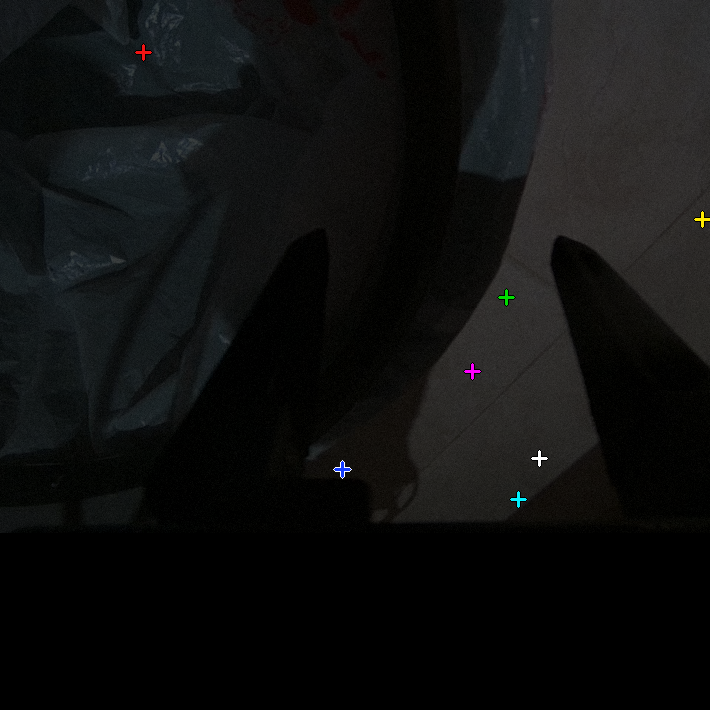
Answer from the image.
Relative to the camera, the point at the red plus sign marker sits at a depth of 32.2 cm.
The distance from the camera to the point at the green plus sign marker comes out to 48.3 cm.
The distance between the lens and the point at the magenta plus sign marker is 53.1 cm.
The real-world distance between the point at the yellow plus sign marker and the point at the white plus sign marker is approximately 35.8 cm.
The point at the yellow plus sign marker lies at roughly 44.3 cm from the camera.
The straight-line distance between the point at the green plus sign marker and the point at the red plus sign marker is 37.3 cm.
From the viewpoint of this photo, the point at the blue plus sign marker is 59.9 cm away.
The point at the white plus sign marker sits 60.7 cm from the camera.
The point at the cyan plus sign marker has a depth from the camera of 64.4 cm.
